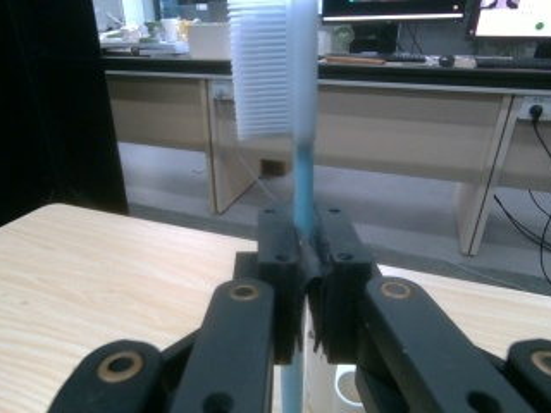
Looking at this photo, what's the depth of the point at 200,181? I need it in meters. No need to be exact. Answer in JSON. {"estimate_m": 2.3}
How far into the scene is the point at 488,317, counting from the camera? I need it in meters. No need to be exact. Answer in JSON. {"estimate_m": 0.4}
Checking: how far is the point at 171,30 from my camera right now? I need it in meters. No need to be exact. Answer in JSON. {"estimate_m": 1.8}
Which is at less depth: the point at 255,331 or the point at 4,81? Answer in JSON. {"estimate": "point at 255,331"}
Let me know the depth of the point at 198,126. I need it in meters. No need to be exact. Answer in JSON. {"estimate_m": 1.7}
Estimate depth: the point at 207,92. I need it in meters. No need to be exact. Answer in JSON. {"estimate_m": 1.6}
